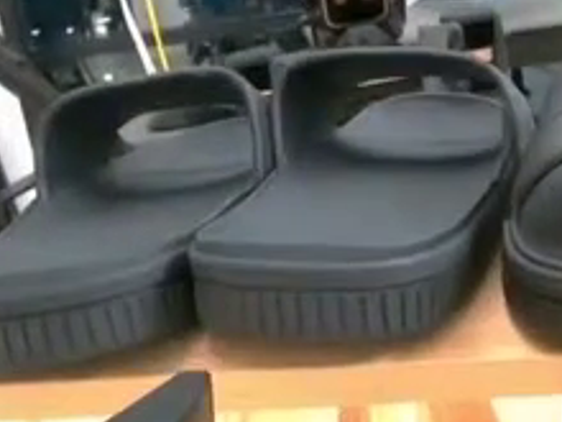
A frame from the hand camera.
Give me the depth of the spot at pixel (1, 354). Around 25.1 centimeters.
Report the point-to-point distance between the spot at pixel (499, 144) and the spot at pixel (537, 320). Around 10.0 centimeters.
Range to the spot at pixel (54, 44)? Around 383.9 centimeters.
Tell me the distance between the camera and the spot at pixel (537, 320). Around 22.5 centimeters.
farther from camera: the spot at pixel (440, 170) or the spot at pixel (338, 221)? The spot at pixel (440, 170).
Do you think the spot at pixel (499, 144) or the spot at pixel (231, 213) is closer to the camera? The spot at pixel (231, 213).
